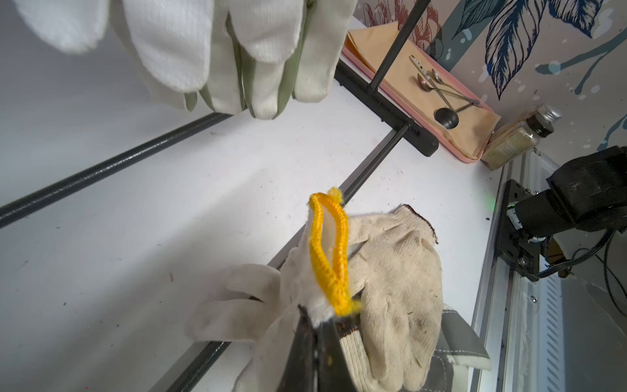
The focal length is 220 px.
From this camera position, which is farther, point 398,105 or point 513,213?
point 398,105

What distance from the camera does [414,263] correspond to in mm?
239

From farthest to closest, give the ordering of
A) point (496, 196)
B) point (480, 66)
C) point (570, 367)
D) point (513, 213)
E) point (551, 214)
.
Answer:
point (480, 66), point (496, 196), point (513, 213), point (551, 214), point (570, 367)

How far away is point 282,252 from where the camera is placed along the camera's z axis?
239 millimetres

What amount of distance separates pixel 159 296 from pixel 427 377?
25.4 centimetres

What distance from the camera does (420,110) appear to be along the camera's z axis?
1.432 feet

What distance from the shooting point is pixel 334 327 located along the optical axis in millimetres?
82

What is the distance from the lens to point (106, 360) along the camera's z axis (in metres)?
0.161

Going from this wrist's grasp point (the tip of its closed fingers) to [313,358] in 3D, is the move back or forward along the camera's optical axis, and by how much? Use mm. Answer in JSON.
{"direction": "back", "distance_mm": 25}

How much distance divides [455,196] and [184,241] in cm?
40.9

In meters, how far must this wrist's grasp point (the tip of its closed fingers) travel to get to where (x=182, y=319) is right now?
0.152

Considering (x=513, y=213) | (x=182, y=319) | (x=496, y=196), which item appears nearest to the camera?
(x=182, y=319)

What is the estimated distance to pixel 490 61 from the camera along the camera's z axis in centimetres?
54.5

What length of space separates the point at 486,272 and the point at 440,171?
0.165m

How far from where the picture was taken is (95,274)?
181mm

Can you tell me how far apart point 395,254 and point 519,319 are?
22.2 centimetres

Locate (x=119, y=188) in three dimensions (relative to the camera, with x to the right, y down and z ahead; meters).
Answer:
(-0.191, -0.003, 0.217)

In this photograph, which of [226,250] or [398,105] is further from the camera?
[398,105]

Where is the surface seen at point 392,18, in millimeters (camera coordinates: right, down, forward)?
(223, -452, 615)

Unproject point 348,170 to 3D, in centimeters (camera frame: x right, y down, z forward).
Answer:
(5.5, -2.9, 32.8)

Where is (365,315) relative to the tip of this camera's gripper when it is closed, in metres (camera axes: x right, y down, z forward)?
(0.051, 0.060, 0.114)

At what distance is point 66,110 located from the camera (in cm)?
23.6

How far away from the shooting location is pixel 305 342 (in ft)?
0.242

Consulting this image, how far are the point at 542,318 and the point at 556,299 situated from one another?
0.059 m

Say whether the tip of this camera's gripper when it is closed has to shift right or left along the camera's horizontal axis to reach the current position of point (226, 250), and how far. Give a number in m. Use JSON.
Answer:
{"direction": "left", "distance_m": 0.087}

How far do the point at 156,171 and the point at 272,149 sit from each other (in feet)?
0.437

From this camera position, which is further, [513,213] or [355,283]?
[513,213]
